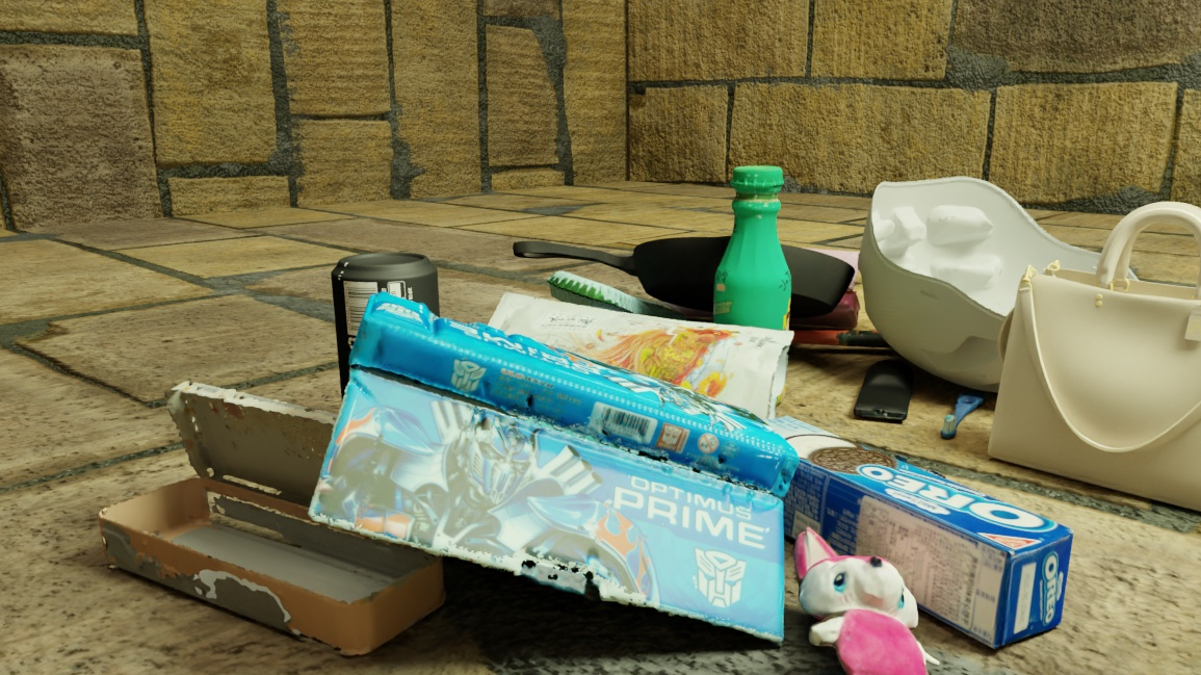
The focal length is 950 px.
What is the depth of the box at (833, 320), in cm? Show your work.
Endpoints: (666, 305), (862, 305)
True size ~ 23.6 cm
Size in the image = 862 - 666 = 196 px
Depth = focal length * true size / size in the image = 950 * 23.6 / 196 = 114.4 cm
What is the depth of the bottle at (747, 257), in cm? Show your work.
Endpoints: (751, 165), (751, 327)
True size ~ 14.4 cm
Size in the image = 327 - 165 = 162 px
Depth = focal length * true size / size in the image = 950 * 14.4 / 162 = 84.4 cm
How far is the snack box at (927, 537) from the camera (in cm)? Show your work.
Endpoints: (787, 491), (1063, 603)
True size ~ 17.7 cm
Size in the image = sqrt((1063 - 787)**2 + (603 - 491)**2) = 298 px
Depth = focal length * true size / size in the image = 950 * 17.7 / 298 = 56.4 cm
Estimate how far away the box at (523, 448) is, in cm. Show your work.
Endpoints: (340, 405), (782, 528)
True size ~ 23.9 cm
Size in the image = sqrt((782 - 340)**2 + (528 - 405)**2) = 459 px
Depth = focal length * true size / size in the image = 950 * 23.9 / 459 = 49.5 cm
